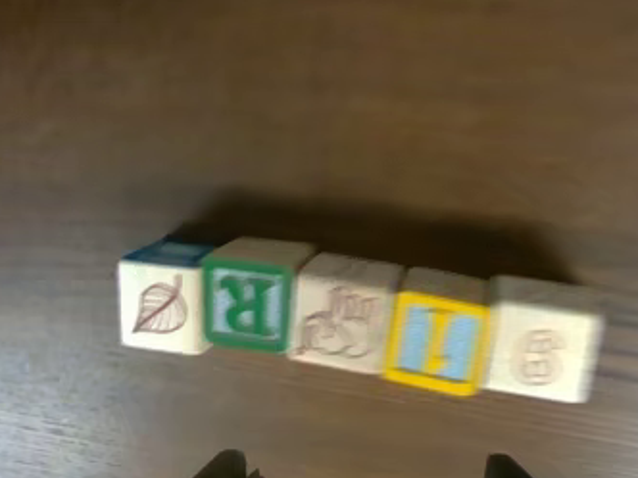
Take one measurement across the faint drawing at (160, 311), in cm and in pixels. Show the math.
True size ≈ 1.7 cm
Opposite edges: (160, 283), (160, 333)
Apparent size = 333 − 283 = 50 px
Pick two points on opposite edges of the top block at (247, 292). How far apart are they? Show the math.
True size ≈ 2.9 cm
Opposite edges: (205, 288), (291, 298)
Apparent size = √((291 − 205)² + (298 − 288)²) = 87 px
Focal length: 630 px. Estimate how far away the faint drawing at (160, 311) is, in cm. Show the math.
Depth = focal length × true size ÷ apparent size = 630 × 1.7 ÷ 50 = 21.4 cm
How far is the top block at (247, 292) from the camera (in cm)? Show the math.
Depth = focal length × true size ÷ apparent size = 630 × 2.9 ÷ 87 = 21.0 cm
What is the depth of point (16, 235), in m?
0.246
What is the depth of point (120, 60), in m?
0.222
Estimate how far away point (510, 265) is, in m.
0.213
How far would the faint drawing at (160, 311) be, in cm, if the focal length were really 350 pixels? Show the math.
Depth = focal length × true size ÷ apparent size = 350 × 1.7 ÷ 50 = 11.9 cm
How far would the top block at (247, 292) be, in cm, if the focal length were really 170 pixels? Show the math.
Depth = focal length × true size ÷ apparent size = 170 × 2.9 ÷ 87 = 5.7 cm
